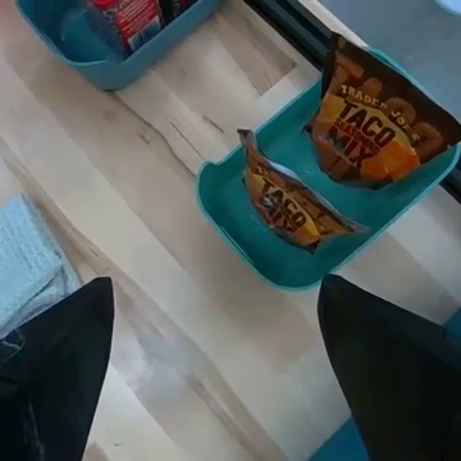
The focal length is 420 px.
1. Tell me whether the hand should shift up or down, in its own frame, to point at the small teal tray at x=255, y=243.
down
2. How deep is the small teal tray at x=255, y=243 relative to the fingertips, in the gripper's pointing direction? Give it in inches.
roughly 7.7 in
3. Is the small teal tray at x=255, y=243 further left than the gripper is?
no
